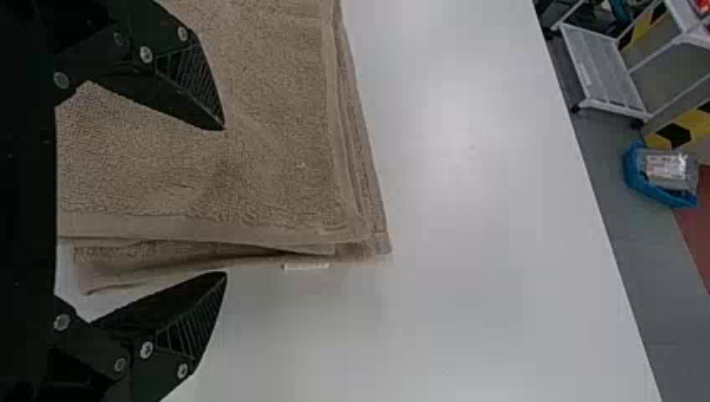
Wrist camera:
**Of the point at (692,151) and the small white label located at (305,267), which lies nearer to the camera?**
the small white label located at (305,267)

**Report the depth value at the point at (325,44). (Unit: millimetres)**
around 274mm

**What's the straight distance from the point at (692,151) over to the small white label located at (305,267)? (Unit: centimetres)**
around 231.8cm

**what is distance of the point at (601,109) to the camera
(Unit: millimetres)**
around 1848mm

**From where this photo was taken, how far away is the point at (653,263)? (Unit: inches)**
around 58.7in

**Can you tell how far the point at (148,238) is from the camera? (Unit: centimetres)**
around 18.1cm

